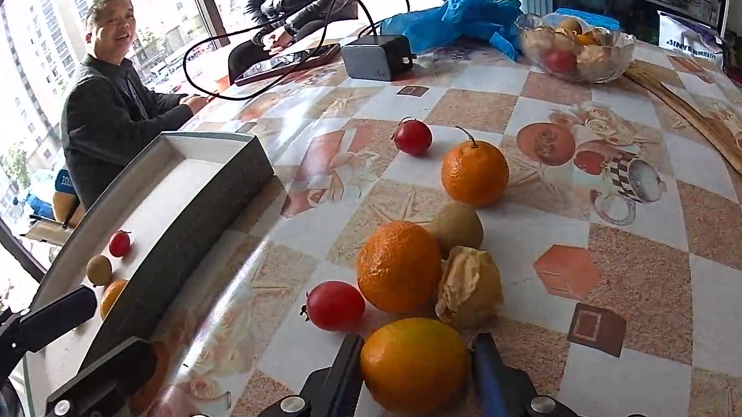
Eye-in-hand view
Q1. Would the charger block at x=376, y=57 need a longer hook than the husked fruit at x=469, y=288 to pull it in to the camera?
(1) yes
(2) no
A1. (1) yes

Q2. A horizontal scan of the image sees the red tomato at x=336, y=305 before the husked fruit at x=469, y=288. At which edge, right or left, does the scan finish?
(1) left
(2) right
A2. (2) right

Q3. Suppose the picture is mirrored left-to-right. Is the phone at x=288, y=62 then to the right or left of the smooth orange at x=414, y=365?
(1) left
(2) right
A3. (2) right

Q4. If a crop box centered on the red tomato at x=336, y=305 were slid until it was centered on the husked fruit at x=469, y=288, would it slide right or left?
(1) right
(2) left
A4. (1) right

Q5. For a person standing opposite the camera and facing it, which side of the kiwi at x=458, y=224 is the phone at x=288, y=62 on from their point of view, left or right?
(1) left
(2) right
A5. (2) right

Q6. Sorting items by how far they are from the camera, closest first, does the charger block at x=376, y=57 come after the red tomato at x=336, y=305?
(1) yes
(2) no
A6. (1) yes

